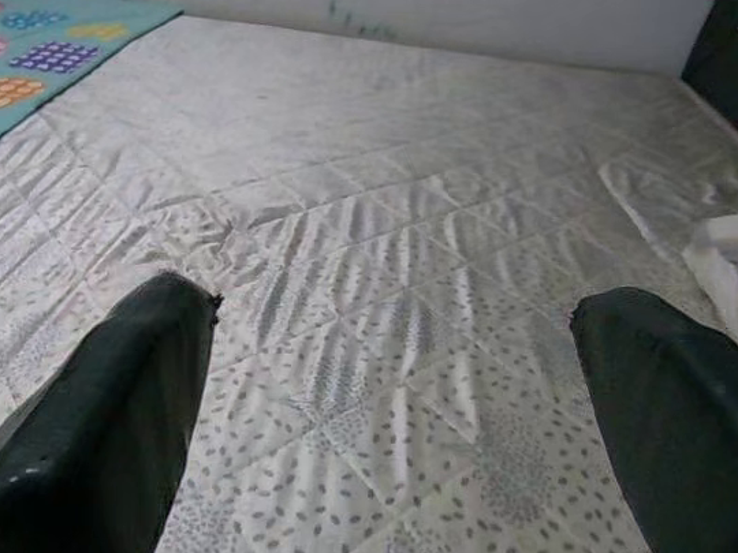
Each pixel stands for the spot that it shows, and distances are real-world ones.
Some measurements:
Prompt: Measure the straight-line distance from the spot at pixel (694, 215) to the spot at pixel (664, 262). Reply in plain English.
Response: 6.2 inches or so.

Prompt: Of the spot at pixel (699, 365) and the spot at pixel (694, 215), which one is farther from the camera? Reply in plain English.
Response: The spot at pixel (694, 215) is the farther one.

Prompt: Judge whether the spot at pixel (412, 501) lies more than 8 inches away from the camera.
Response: yes

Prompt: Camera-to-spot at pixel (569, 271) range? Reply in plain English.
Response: It's about 26.2 inches away.

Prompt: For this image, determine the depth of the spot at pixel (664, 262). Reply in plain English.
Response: 27.8 inches or so.

